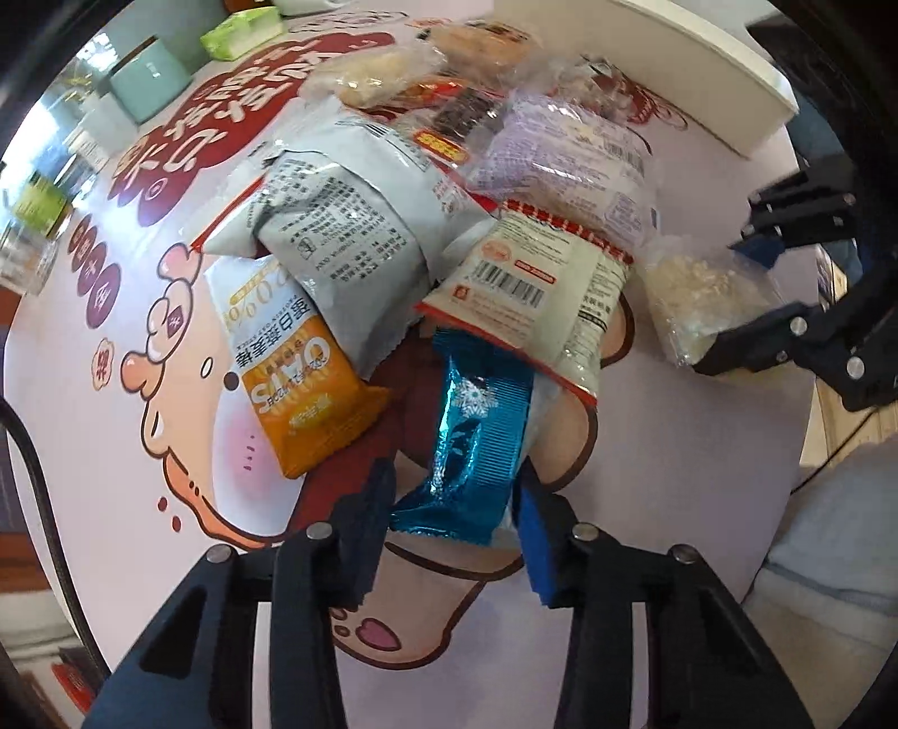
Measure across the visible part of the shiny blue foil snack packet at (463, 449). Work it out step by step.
Real size ≈ 6.6 cm
Endpoints: (443, 536), (489, 343)
Size in pixels = √((489 - 443)² + (536 - 343)²) = 198 px
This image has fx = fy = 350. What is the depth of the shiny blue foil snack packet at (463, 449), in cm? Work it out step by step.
Depth = focal length · real size / size in pixels = 350 · 6.6 / 198 = 11.7 cm
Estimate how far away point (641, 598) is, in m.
0.060
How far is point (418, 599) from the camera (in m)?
0.117
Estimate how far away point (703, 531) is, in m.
0.116
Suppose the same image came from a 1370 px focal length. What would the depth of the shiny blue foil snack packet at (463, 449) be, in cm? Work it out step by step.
Depth = focal length · real size / size in pixels = 1370 · 6.6 / 198 = 45.7 cm
